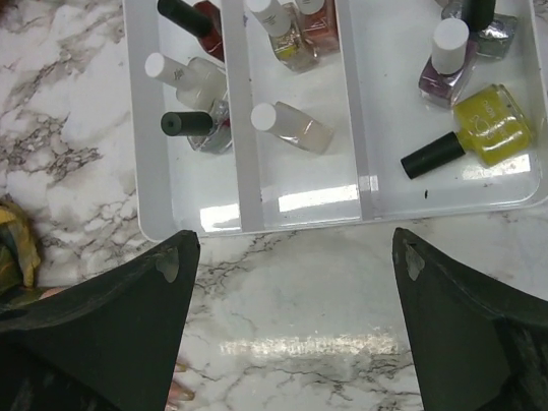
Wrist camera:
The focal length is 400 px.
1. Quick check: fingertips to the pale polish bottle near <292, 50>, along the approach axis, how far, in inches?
5.6
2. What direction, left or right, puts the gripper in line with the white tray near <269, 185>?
left
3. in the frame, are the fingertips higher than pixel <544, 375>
yes
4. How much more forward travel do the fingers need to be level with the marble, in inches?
0.7
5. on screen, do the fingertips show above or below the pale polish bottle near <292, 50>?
below
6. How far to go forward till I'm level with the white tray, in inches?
4.1
